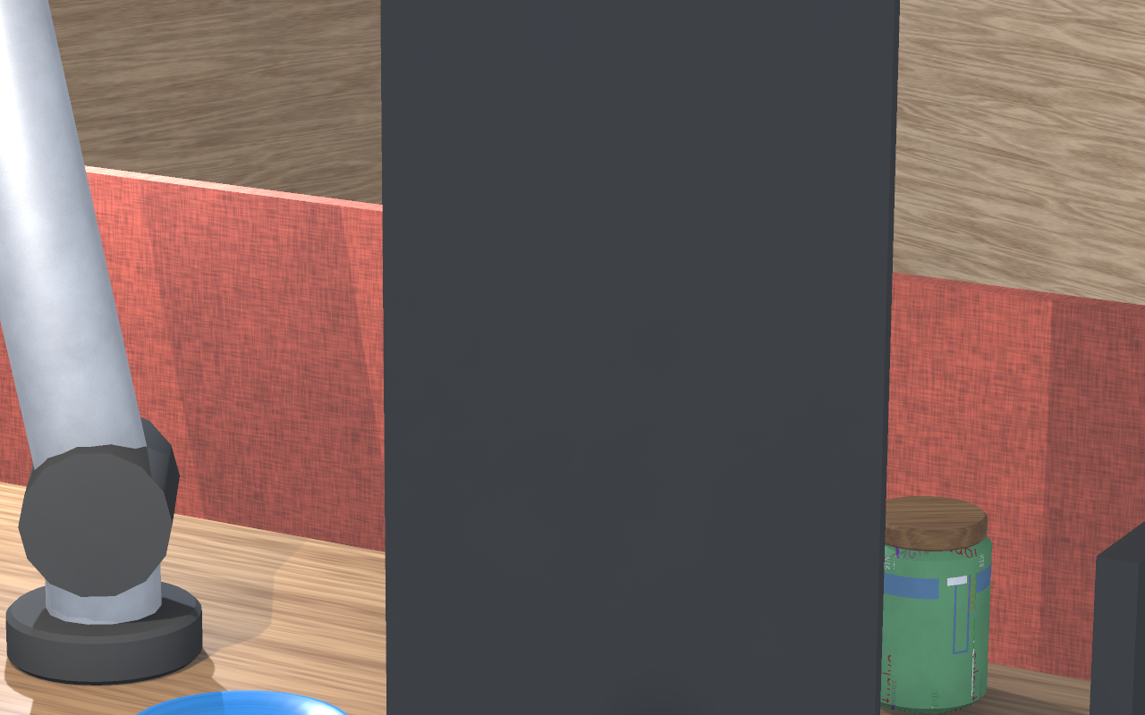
Between the jar at (935,605) and the point at (182,713), what's the distance?
[A] 0.50 metres [B] 0.89 metres
[A] 0.50 metres
I need to know which of the point at (573,645) and the jar at (935,605) is farther from the camera.
[A] the jar at (935,605) [B] the point at (573,645)
[A] the jar at (935,605)
How far away does the point at (965,480) sit from the point where this was shot?
[A] 2.78 metres [B] 13.44 metres [C] 6.11 metres
[A] 2.78 metres
Work out how far the point at (809,518) is from the camera's viewpoint.
[A] 3.36 metres [B] 8.51 metres [C] 2.11 metres [D] 5.35 metres
[C] 2.11 metres
What is the true 3D distance from the point at (946,631) to the point at (852,211)?
[A] 0.49 metres [B] 0.23 metres
[A] 0.49 metres
